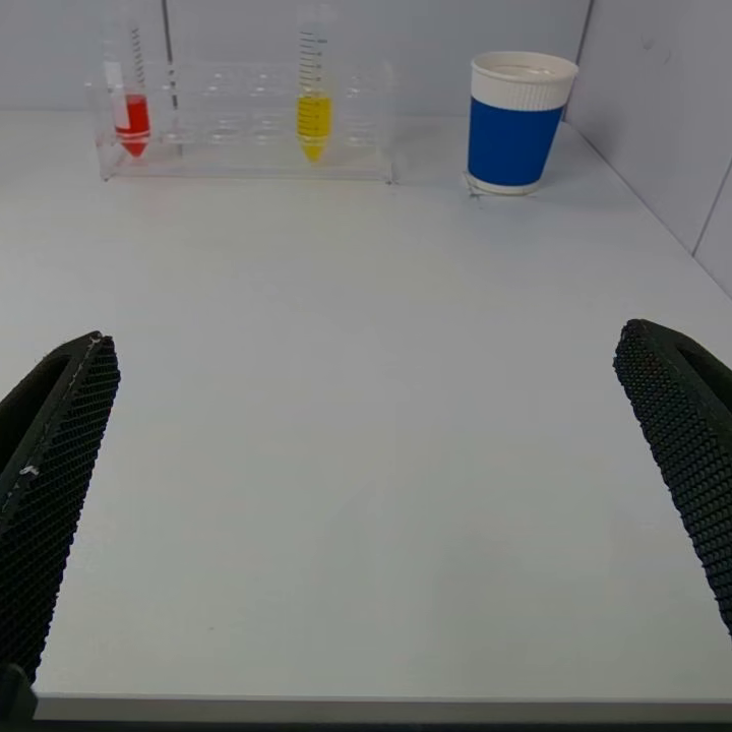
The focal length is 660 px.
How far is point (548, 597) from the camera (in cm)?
24.4
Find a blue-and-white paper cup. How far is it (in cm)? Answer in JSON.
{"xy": [521, 87], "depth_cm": 46.3}
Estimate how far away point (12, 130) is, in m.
0.628
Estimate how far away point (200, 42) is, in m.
0.636
